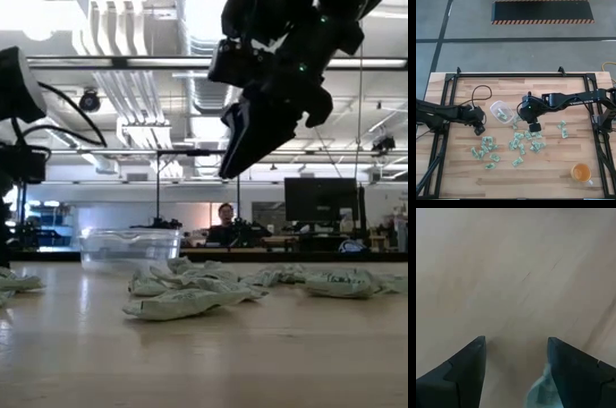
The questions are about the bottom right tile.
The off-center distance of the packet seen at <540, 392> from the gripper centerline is 1.4 cm right.
